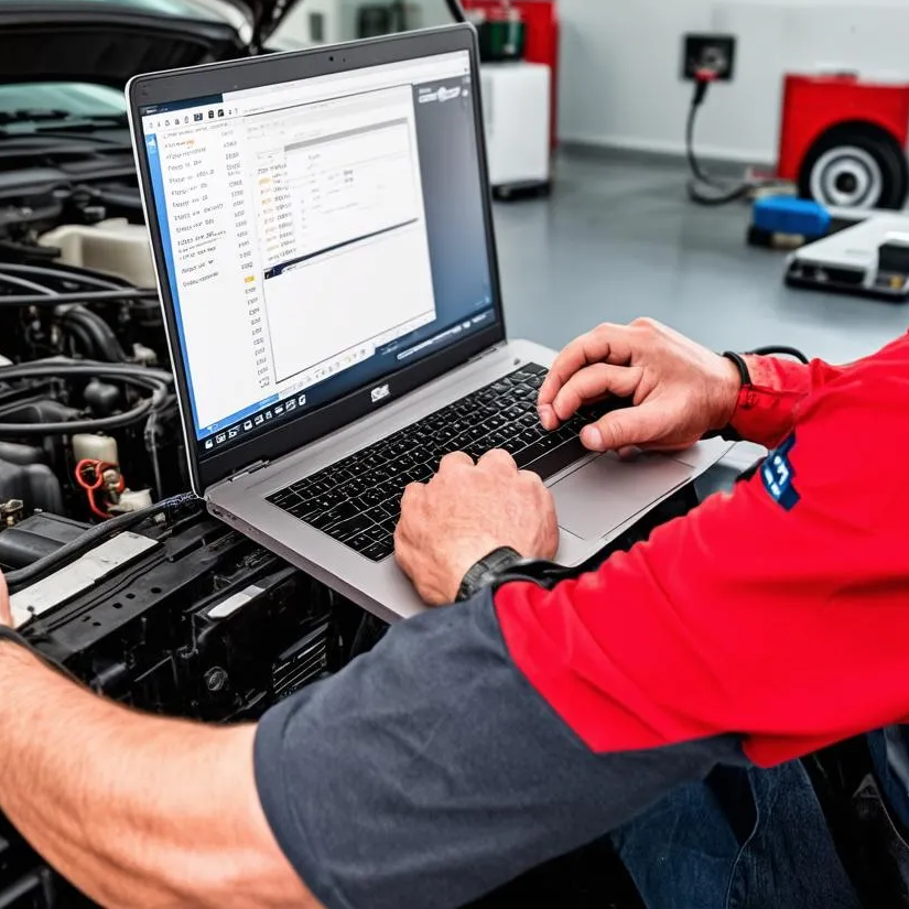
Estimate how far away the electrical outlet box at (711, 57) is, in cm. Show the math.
Endpoints: (681, 56), (735, 56)
True size: about 23.9 cm
Size in the image = 735 - 681 = 54 px
Focal length: about 1070 px
Depth = focal length * true size / size in the image = 1070 * 23.9 / 54 = 473.6 cm
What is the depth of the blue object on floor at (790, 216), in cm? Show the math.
Endpoints: (751, 210), (831, 220)
True size: about 24.7 cm
Size in the image = sqrt((831 - 751)^2 + (220 - 210)^2) = 81 px
Depth = focal length * true size / size in the image = 1070 * 24.7 / 81 = 326.3 cm
